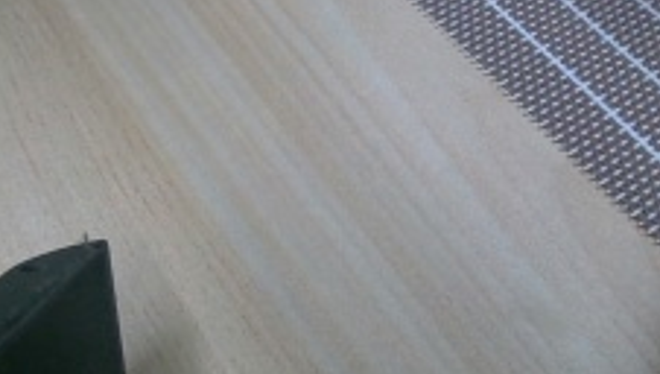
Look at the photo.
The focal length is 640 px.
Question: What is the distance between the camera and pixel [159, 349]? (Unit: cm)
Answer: Pixel [159, 349] sits 9.7 cm from the camera.

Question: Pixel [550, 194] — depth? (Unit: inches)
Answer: Pixel [550, 194] appears at a camera distance of 4.2 in.

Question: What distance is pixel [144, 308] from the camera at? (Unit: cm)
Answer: The camera is separated from pixel [144, 308] by 10.1 cm.

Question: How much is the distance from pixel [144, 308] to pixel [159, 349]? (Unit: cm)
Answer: The estimated distance from pixel [159, 349] to pixel [144, 308] is 0.7 cm.

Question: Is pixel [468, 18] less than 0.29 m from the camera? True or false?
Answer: True

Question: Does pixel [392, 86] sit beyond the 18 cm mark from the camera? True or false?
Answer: False

